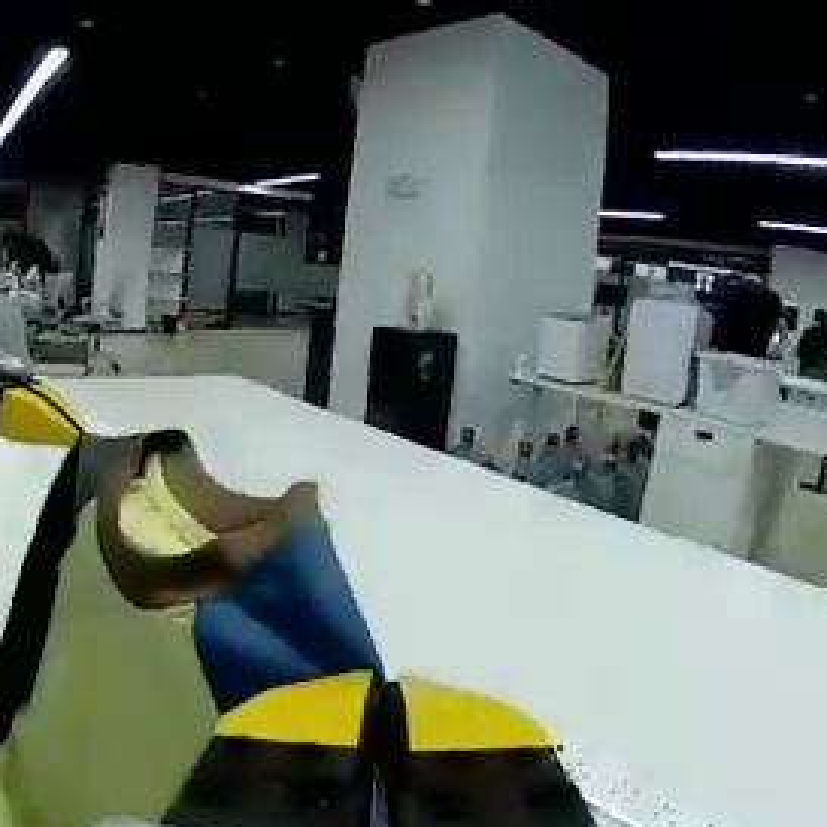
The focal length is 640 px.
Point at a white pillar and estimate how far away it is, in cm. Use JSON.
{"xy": [483, 122], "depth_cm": 279.6}
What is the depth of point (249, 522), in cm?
16.6
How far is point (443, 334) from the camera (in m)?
2.767
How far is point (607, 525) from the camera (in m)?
0.969
